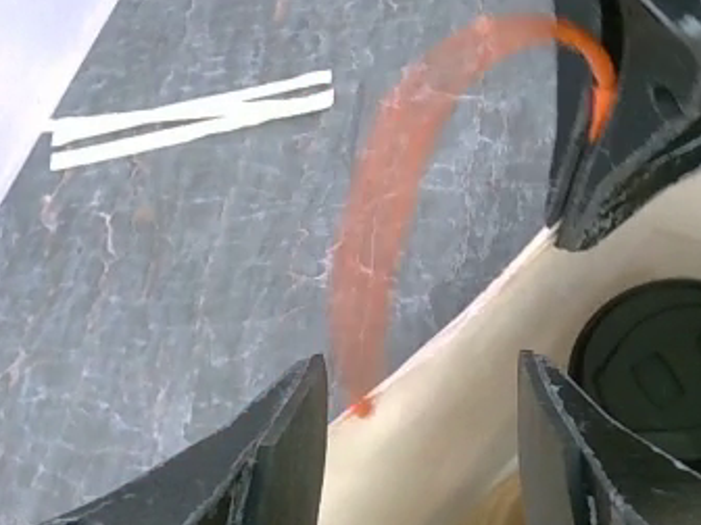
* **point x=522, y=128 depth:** 52.8 cm.
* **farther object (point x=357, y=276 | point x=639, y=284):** Point x=357, y=276.
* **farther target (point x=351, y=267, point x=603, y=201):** Point x=351, y=267.
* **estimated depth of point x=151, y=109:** 65.8 cm.
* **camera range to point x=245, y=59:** 64.2 cm.
